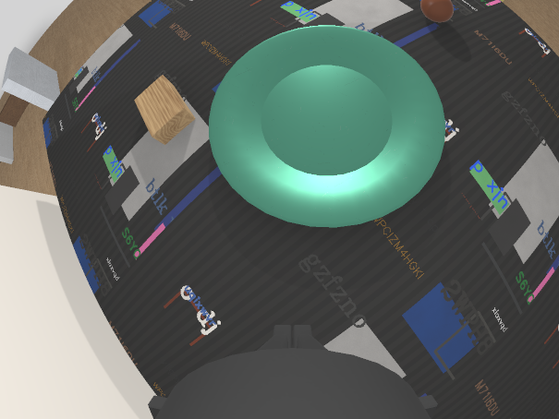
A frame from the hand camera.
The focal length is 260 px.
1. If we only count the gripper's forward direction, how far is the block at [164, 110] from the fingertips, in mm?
~103mm
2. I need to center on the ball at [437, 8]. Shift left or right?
right
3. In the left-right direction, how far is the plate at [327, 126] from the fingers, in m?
right 0.030m
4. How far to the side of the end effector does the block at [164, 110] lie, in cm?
left 12.6cm
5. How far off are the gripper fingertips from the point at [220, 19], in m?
~0.360m
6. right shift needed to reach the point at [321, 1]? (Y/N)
Y
